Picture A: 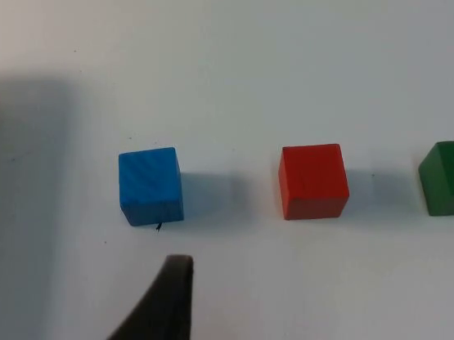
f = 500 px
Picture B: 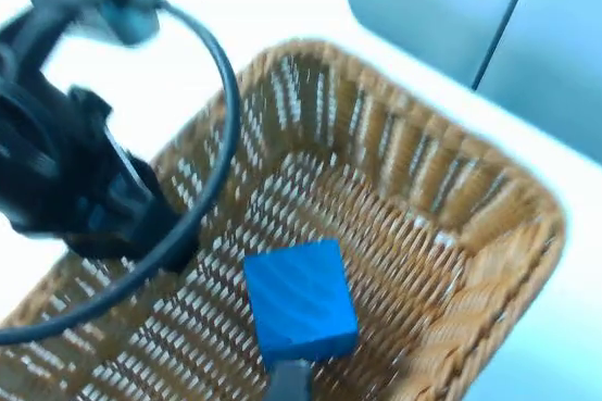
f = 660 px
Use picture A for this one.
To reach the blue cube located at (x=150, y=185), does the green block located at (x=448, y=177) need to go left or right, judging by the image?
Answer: left
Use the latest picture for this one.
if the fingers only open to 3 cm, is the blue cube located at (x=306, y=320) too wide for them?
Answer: Yes
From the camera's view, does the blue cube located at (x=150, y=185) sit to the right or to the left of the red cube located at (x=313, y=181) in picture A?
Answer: left
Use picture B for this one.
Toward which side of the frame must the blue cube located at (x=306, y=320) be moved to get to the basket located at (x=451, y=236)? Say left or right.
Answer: right
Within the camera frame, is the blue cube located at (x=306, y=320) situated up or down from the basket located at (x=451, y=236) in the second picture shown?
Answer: down
